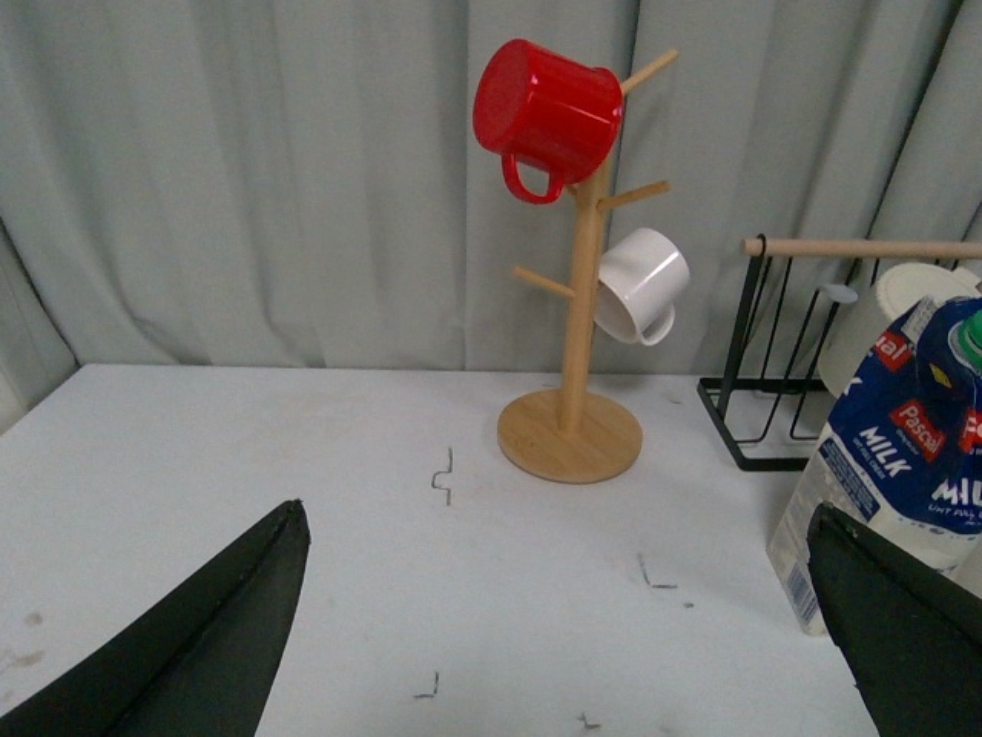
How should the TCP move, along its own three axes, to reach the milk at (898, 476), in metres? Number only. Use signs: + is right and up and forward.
[0.204, -0.133, 0.171]

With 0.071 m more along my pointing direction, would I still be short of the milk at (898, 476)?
Yes.

